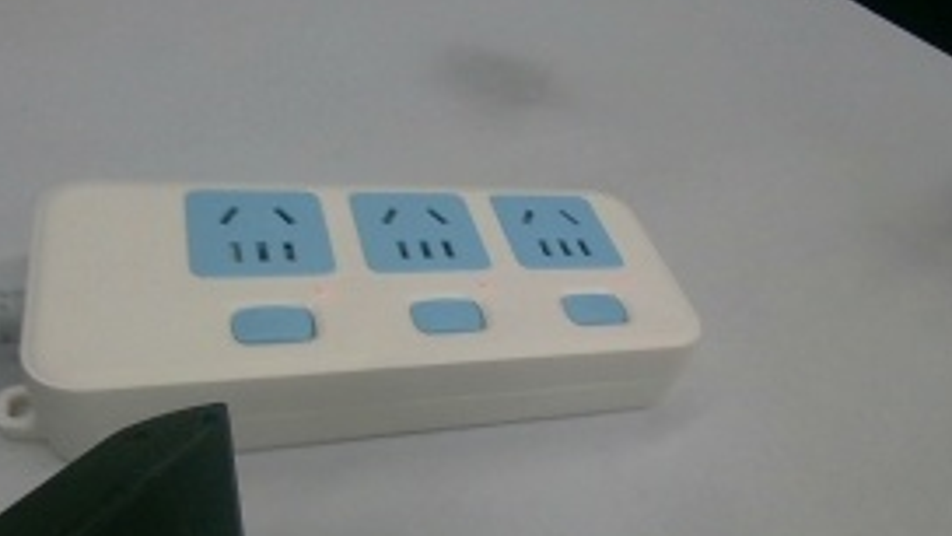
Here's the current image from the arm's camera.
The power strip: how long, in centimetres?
about 16.6 cm
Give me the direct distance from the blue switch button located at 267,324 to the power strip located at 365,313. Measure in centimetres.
about 2.3 cm
